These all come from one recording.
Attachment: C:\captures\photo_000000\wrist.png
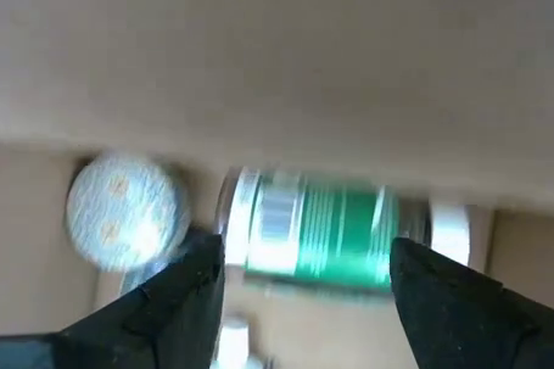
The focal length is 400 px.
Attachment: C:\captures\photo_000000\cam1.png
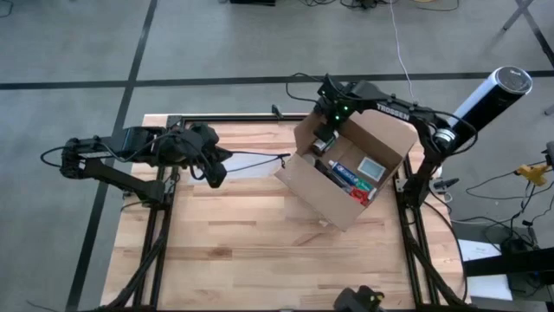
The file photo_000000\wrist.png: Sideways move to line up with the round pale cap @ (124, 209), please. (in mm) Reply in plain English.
Measured left/right from the fingertips, the round pale cap @ (124, 209) sits 89 mm left.

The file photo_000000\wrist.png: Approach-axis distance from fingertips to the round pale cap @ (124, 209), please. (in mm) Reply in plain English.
The forward offset of the round pale cap @ (124, 209) from the gripper's fingertips along the tool axis is 88 mm.

